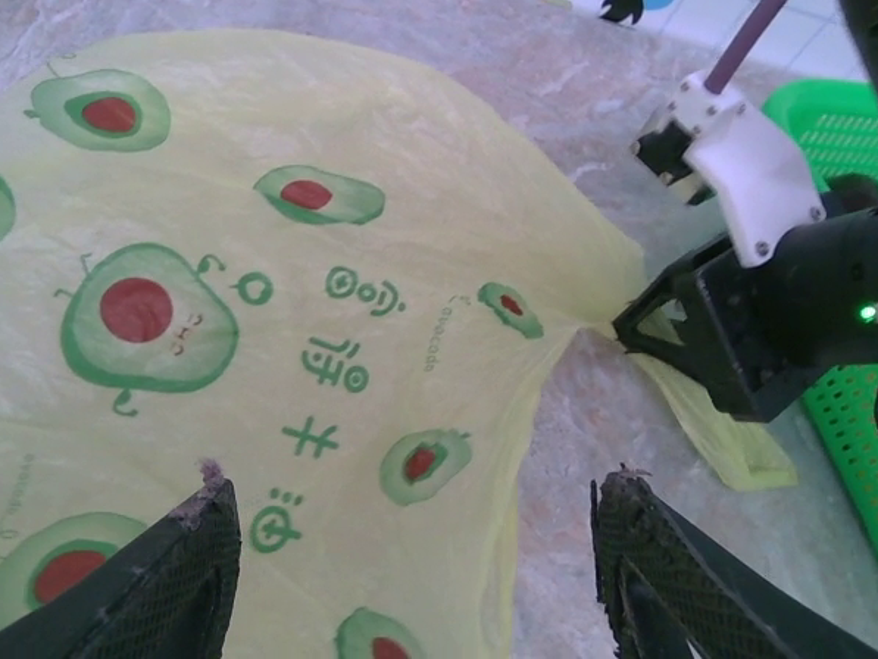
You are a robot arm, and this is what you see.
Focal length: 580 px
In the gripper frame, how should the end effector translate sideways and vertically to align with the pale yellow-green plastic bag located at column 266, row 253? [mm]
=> Aligning the claw with the pale yellow-green plastic bag located at column 266, row 253 in gripper coordinates takes 71 millimeters left and 31 millimeters down.
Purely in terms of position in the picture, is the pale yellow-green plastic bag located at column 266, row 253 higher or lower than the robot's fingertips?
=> In the picture, the pale yellow-green plastic bag located at column 266, row 253 appears higher than the robot's fingertips.
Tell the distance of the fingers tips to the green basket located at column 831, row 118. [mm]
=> The distance separating the green basket from the fingertips is 408 millimeters.
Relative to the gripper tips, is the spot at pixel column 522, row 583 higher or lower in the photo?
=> In the photo, the spot at pixel column 522, row 583 appears lower than the gripper tips.
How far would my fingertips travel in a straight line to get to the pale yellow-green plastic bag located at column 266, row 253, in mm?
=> The Euclidean distance from the gripper fingertips to the pale yellow-green plastic bag is 204 millimeters.
